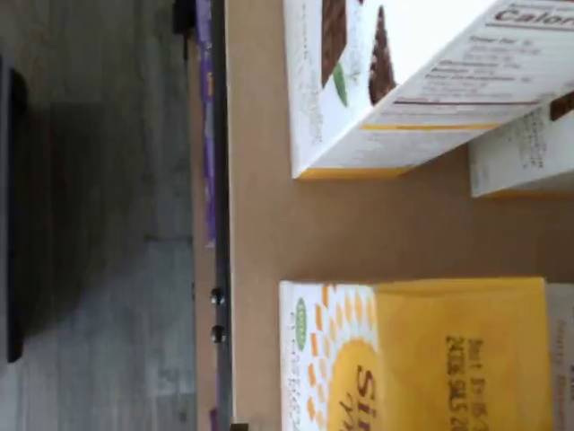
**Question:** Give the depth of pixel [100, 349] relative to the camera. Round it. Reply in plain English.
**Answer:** Its depth is about 0.93 meters.

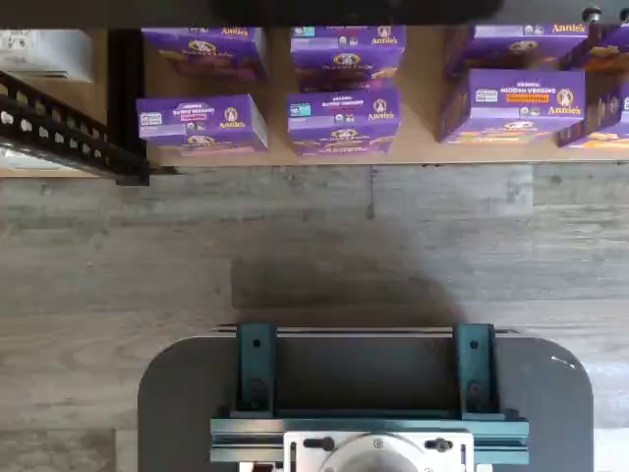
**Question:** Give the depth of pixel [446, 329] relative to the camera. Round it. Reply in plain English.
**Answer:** Its depth is about 0.75 meters.

